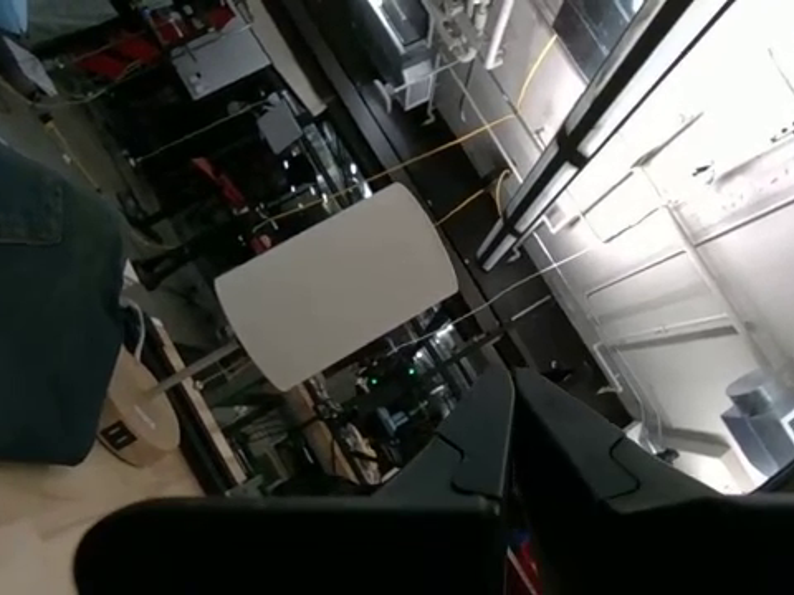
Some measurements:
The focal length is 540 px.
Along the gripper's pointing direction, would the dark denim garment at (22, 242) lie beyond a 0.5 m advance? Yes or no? No.
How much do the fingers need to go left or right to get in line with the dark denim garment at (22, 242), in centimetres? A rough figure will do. Left by 33 cm.
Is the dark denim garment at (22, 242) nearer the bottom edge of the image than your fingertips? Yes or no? No.
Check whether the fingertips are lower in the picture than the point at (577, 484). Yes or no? No.
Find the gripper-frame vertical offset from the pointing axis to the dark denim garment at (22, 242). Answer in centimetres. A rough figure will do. Down by 4 cm.
